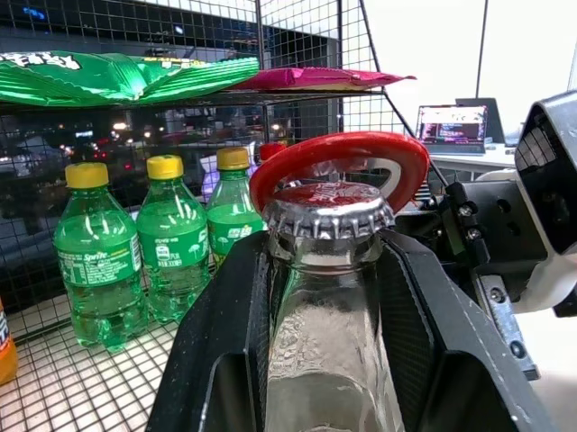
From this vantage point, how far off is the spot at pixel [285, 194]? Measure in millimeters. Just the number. 86
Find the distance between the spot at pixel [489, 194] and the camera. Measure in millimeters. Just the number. 150
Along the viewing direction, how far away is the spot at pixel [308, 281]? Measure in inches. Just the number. 3.4
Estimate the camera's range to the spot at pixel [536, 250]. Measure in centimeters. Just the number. 14.0
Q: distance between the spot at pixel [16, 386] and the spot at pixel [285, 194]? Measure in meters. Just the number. 0.303
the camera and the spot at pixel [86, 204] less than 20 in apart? Yes
